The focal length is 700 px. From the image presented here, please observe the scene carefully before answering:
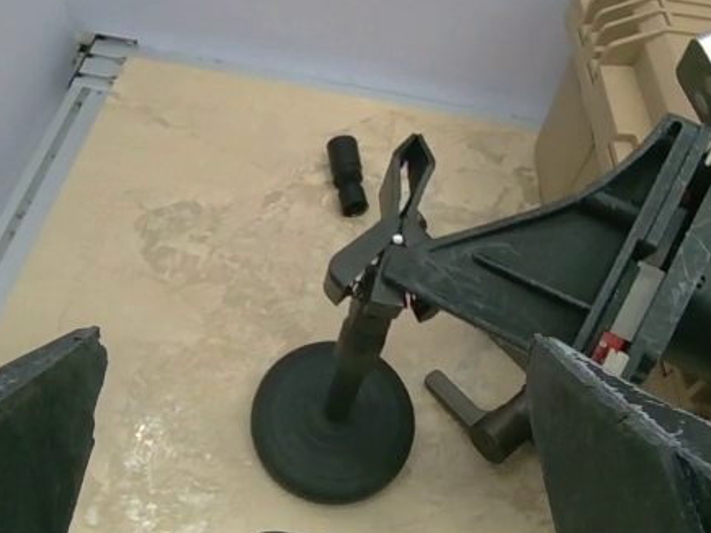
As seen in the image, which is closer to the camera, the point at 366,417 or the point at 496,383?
the point at 366,417

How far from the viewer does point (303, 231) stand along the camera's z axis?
0.578 m

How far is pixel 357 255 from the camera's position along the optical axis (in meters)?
0.296

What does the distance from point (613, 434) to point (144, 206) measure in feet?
1.706

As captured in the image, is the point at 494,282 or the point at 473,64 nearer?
the point at 494,282

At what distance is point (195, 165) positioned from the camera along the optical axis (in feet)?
1.979

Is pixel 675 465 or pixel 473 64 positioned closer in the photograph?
pixel 675 465

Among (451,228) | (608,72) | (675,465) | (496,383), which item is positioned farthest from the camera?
(451,228)

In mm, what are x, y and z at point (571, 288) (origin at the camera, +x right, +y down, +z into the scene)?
(78, 8, 254)

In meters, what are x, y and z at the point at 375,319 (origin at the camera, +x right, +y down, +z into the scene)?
(0.009, 0.024, 0.329)

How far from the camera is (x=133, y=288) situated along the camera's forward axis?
1.731ft

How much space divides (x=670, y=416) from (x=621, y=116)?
1.211ft

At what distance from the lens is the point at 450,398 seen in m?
0.500

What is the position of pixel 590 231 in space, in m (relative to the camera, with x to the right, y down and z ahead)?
(0.086, -0.013, 0.257)

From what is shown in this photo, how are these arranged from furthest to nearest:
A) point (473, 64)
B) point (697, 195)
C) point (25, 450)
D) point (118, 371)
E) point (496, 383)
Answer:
1. point (473, 64)
2. point (496, 383)
3. point (118, 371)
4. point (697, 195)
5. point (25, 450)

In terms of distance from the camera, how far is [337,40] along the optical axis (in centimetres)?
66.3

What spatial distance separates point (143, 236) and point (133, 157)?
0.085 meters

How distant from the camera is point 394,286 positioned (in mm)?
278

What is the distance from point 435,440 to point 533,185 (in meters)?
0.269

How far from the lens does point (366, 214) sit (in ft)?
1.965

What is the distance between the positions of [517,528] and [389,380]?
12.7cm

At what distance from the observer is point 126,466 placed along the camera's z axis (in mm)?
454

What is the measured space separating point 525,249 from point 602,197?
0.033 m
